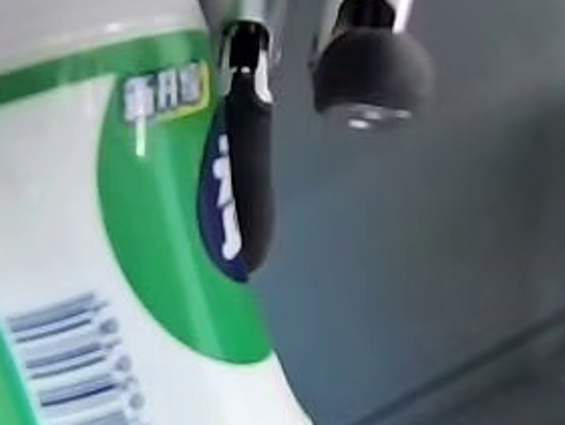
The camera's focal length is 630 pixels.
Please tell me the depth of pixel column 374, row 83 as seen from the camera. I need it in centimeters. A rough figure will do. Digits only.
12

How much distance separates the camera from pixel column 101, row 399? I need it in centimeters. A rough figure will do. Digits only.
8

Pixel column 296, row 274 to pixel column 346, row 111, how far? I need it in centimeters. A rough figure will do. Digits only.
23

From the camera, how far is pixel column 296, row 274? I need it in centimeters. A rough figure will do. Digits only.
34

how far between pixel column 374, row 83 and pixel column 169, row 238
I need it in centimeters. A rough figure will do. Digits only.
5

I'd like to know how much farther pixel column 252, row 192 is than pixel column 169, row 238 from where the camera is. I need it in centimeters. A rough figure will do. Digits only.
4

